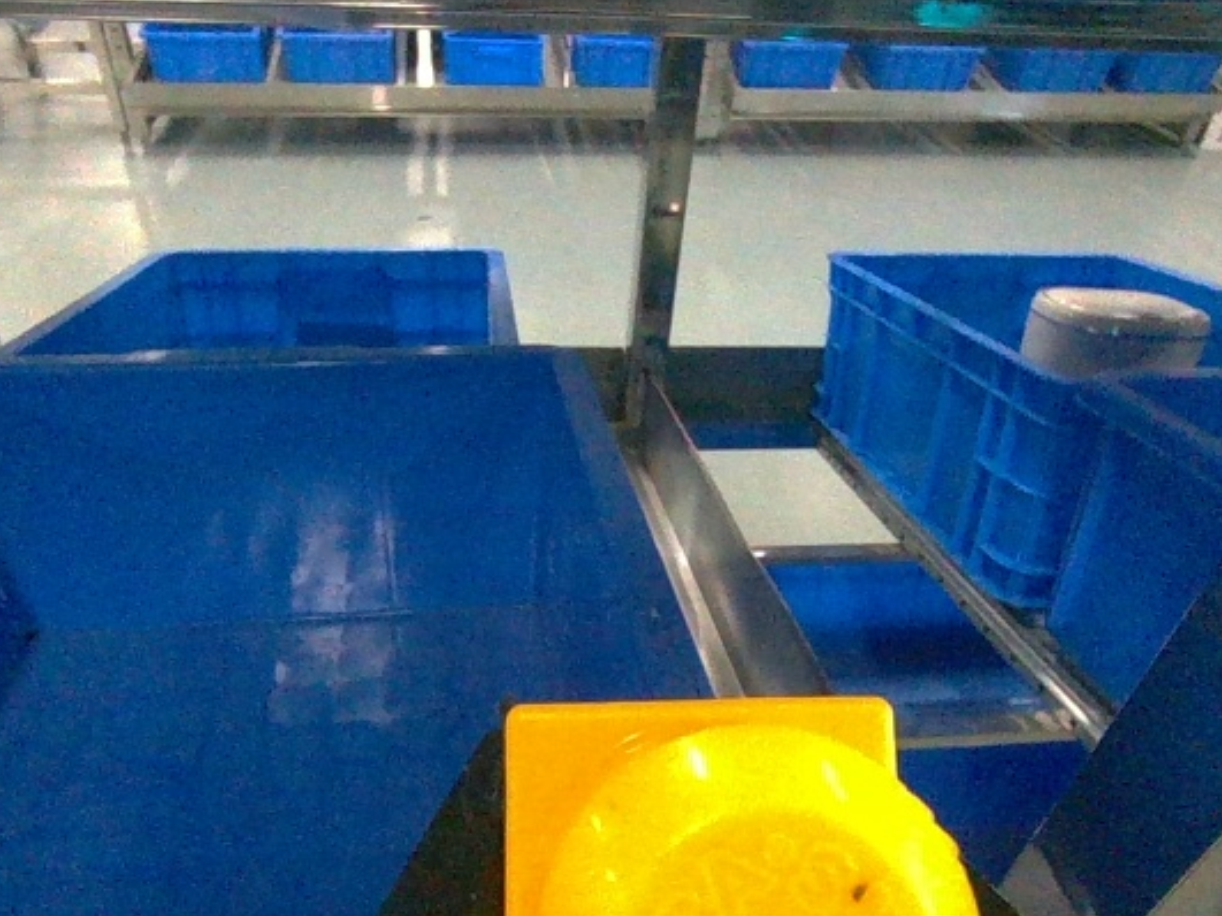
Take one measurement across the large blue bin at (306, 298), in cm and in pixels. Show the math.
Real size ~ 33.3 cm
Edges: (71, 304), (508, 294)
Apparent size = sqrt((508 - 71)**2 + (304 - 294)**2) = 437 px
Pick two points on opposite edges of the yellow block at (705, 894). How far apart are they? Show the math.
Real size ~ 3.3 cm
Edges: (507, 894), (970, 894)
Apparent size = 970 - 507 = 463 px
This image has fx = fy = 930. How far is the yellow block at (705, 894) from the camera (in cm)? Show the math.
Distance = focal length * real size / apparent size = 930 * 3.3 / 463 = 6.6 cm
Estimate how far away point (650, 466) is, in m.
0.93
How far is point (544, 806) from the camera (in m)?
0.07
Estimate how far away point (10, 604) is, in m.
0.54
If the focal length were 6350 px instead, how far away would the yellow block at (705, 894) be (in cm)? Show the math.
Distance = focal length * real size / apparent size = 6350 * 3.3 / 463 = 45.3 cm
